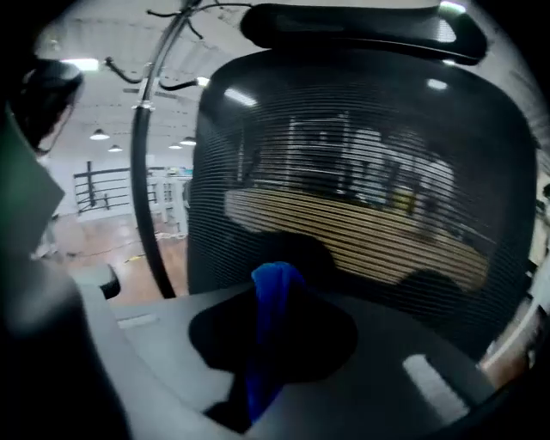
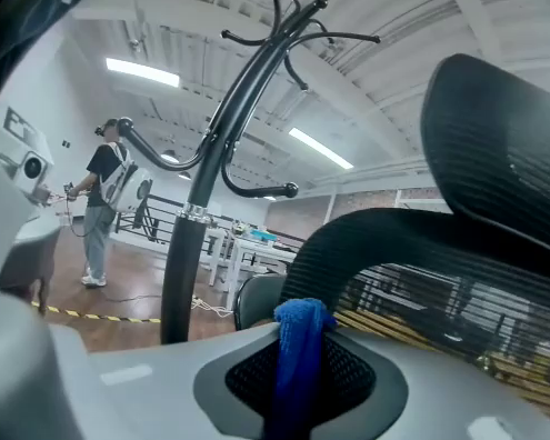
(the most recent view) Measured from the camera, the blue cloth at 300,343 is 0.08 m away.
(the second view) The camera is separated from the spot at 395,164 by 2.33 m.
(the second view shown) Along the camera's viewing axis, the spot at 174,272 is 0.24 m out.
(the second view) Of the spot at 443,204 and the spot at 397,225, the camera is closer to the spot at 397,225.
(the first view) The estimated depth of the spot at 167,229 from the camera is 1.59 m.
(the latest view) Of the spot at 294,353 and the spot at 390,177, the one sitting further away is the spot at 390,177.
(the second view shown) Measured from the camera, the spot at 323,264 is 0.12 m away.
